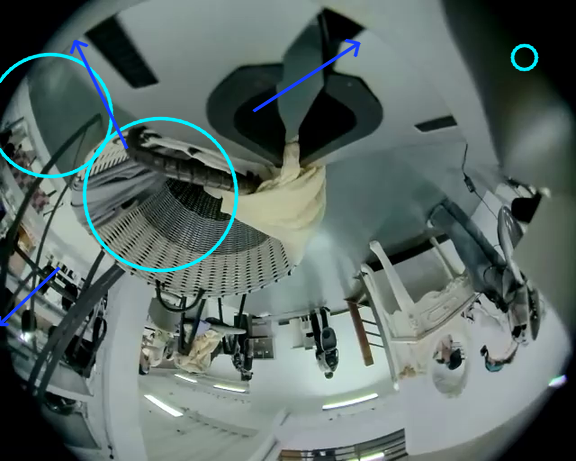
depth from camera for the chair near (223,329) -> 0.775 meters
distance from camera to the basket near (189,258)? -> 0.376 meters
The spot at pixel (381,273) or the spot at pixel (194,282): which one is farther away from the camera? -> the spot at pixel (381,273)
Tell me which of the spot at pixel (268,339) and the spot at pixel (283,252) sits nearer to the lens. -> the spot at pixel (283,252)
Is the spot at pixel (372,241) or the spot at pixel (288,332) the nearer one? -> the spot at pixel (372,241)
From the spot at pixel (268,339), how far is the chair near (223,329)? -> 3.361 meters
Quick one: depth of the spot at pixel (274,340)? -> 3.216 meters
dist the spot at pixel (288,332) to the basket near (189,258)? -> 3.973 meters
